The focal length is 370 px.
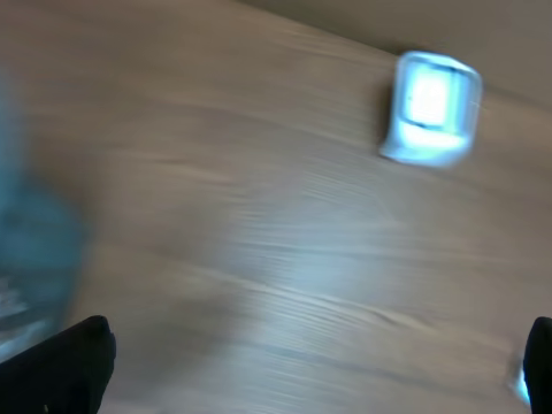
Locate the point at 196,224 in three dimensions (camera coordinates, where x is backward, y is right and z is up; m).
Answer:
(-0.471, -0.098, -0.022)

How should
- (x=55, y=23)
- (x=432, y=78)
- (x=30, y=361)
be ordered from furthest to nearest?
(x=55, y=23) > (x=432, y=78) > (x=30, y=361)

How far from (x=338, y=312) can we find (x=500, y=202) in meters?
0.296

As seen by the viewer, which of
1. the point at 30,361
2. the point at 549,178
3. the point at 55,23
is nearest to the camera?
the point at 30,361

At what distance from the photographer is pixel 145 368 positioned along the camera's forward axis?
432mm

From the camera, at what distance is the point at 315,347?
18.05 inches

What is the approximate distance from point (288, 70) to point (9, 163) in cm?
36.6

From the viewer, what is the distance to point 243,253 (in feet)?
1.545

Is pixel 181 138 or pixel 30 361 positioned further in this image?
pixel 181 138

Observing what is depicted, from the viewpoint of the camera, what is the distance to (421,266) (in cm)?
49.6

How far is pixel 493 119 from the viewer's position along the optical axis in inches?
21.96

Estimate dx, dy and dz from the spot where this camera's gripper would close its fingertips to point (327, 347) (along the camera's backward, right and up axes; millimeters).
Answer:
(-365, 58, -141)

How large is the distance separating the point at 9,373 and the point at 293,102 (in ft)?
1.605

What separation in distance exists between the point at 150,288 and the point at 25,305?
0.120 metres

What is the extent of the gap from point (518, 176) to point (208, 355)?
20.07 inches

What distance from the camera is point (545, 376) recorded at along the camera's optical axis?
0.248 feet

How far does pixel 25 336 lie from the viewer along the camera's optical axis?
0.395 m

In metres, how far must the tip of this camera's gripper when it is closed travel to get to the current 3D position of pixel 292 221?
0.392

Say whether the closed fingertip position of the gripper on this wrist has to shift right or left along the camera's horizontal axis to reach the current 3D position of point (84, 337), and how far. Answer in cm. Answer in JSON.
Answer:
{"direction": "left", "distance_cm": 4.8}

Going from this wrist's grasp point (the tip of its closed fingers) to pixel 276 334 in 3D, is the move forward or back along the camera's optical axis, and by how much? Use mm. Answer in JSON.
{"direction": "forward", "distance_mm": 361}

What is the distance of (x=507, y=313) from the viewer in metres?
0.497

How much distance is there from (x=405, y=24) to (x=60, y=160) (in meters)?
0.485

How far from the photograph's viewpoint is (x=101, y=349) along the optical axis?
0.296 ft

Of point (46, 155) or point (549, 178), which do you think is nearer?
point (46, 155)

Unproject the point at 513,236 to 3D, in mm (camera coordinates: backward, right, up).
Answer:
(-522, 349, -43)

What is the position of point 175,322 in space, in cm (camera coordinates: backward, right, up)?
(-44.6, -11.7, -13.5)
